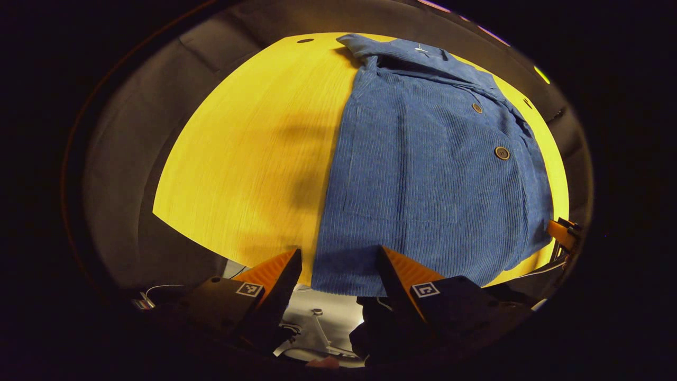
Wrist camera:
(1) Given pixel (428, 292) and pixel (461, 116), return the one closer to the camera. Answer in JSON.
Solution: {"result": "pixel (428, 292)"}
(2) So how much further back is pixel (295, 82) than pixel (267, 209), then? In mm, please. Answer in JSON.
Solution: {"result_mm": 43}
(3) depth of the blue corduroy garment at (423, 179)
In mm, please. Answer in JSON.
Solution: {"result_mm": 155}
(4) Say how far the blue corduroy garment at (423, 179) is from pixel (461, 116). In mm, please. Answer in JSON.
Solution: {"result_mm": 132}
(5) How much distance separates the camera from pixel (469, 207)? In mm, please. Answer in JSON.
Solution: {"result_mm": 141}
(6) Looking at this photo, what's the depth of pixel (470, 126)? In mm, please. Answer in JSON.
Solution: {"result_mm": 157}
